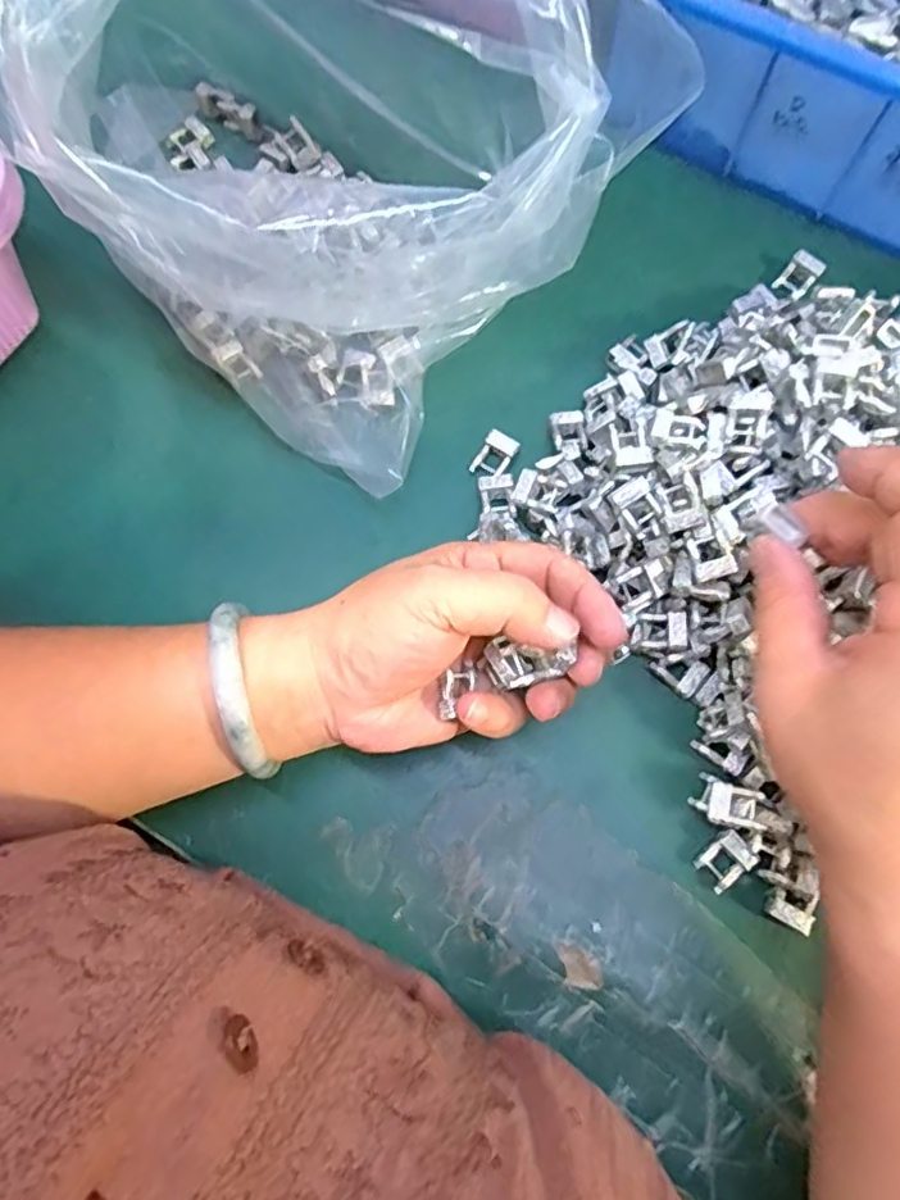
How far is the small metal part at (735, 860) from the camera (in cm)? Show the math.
Edges: (696, 869), (740, 834)
True span: about 2.3 cm
Span in pixels = sqrt((740 - 696)^2 + (869 - 834)^2) = 56 px
Focal length: about 720 px
Depth = focal length * true span / span in pixels = 720 * 2.3 / 56 = 29.6 cm
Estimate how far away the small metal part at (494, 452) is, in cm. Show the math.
Edges: (499, 430), (472, 474)
True span: about 2.5 cm
Span in pixels = sqrt((499 - 472)^2 + (474 - 430)^2) = 52 px
Depth = focal length * true span / span in pixels = 720 * 2.5 / 52 = 34.6 cm
